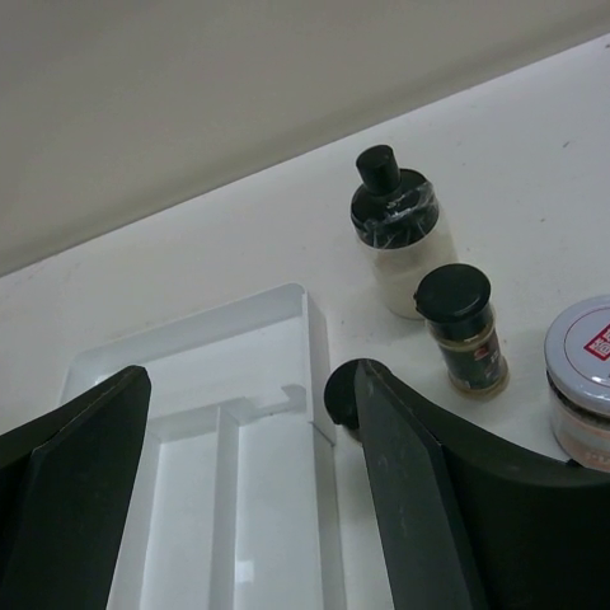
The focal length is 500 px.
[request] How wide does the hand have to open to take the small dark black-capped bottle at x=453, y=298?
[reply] Something like 3.4 centimetres.
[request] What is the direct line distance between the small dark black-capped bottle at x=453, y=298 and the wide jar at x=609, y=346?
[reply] Around 7.6 centimetres.
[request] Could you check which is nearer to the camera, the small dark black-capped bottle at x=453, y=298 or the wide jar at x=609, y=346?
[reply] Pretty sure it's the wide jar.
